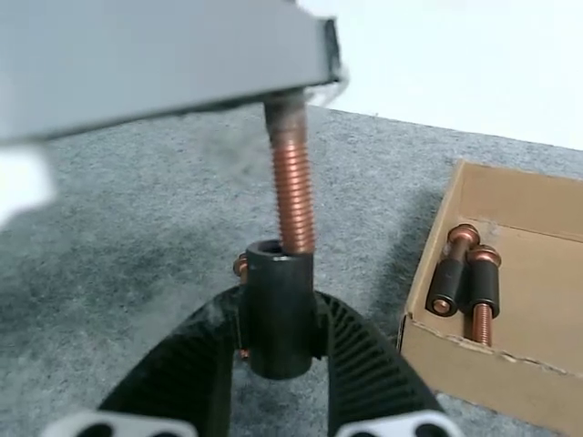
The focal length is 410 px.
Operator: The black sleeve near (274, 268) closer than the point at (384, 24)? Return a boolean.
Robot: True
Operator: Is it the point at (195, 221) or the point at (492, 384) that's closer to the camera?
Robot: The point at (492, 384)
Operator: what depth is the point at (31, 353) at
Robot: 9.2 inches
